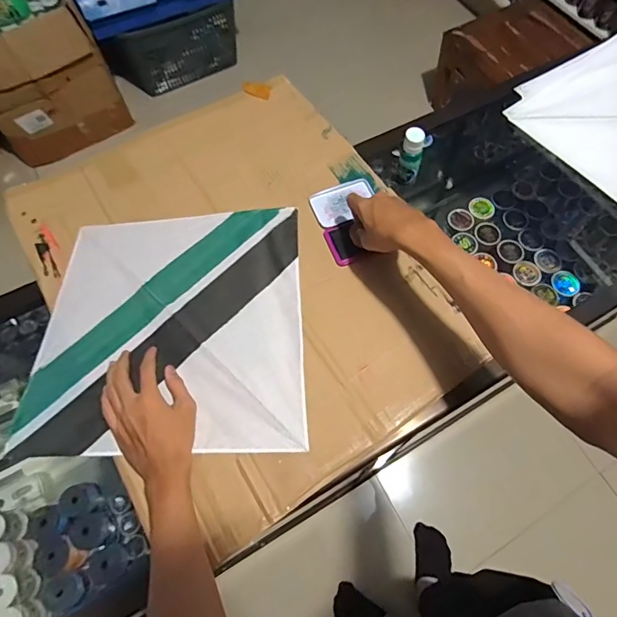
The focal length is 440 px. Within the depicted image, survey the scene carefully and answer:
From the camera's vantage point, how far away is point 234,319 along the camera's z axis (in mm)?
622

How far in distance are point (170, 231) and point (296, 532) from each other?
1.040m

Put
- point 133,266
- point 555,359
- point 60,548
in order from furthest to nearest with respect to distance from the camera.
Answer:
point 60,548 > point 133,266 > point 555,359

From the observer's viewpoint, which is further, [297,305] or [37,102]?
[37,102]

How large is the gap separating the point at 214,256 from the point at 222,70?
1.909 metres

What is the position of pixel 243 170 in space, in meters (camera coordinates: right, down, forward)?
(-0.105, -0.229, 0.725)

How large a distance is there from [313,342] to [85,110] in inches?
67.06

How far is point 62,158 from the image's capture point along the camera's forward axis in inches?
78.40

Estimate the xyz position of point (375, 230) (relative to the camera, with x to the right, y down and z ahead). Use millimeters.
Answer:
(84, -98, 535)

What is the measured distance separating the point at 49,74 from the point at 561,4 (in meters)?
2.004

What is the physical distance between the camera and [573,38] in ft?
5.080

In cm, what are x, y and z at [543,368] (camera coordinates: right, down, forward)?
(21.2, 5.3, 38.5)

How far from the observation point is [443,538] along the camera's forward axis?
130.8cm

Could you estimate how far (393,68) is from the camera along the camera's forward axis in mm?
2154

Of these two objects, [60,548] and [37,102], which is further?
[37,102]

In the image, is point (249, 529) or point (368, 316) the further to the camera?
point (368, 316)

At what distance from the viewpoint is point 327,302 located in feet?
2.025

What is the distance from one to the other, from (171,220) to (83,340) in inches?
7.89

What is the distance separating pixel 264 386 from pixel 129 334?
0.204m

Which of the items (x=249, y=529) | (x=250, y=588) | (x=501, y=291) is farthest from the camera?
(x=250, y=588)

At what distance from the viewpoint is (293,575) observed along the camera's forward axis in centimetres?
130.7

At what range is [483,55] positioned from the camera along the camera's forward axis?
1.585m

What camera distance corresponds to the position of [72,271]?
645 millimetres
